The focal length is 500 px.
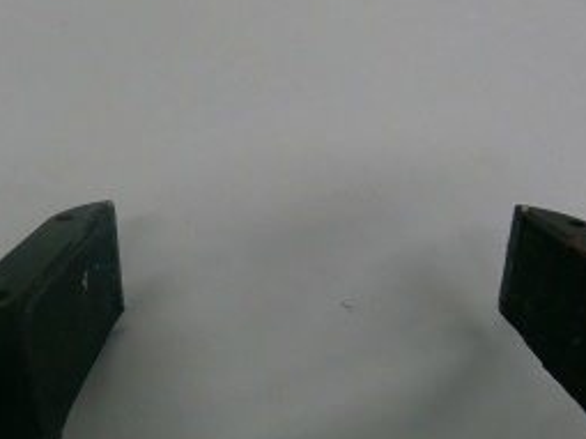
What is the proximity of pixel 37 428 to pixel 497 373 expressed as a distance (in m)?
0.109

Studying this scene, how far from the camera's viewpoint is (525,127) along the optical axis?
183mm

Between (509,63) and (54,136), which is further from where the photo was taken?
(509,63)

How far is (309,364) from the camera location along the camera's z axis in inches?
5.32

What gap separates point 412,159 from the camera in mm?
170

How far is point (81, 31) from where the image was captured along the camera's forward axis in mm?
174

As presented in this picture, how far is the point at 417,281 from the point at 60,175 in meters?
0.111

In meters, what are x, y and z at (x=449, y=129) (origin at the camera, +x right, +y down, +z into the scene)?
(0.055, -0.032, 0.178)

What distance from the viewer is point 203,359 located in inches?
5.13

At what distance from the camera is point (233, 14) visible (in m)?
0.189

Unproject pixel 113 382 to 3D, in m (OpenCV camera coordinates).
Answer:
(-0.044, 0.040, 0.122)

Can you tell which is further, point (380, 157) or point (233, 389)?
point (380, 157)

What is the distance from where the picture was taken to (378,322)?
0.470ft

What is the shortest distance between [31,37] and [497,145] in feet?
0.552

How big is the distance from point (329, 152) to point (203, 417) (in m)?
0.090

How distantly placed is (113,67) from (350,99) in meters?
0.084

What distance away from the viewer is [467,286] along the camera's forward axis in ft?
0.500

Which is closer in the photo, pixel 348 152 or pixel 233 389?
pixel 233 389

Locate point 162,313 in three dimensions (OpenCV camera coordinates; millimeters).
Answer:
(-35, 25, 133)

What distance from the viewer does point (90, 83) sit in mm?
163

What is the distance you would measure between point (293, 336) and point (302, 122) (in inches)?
2.86
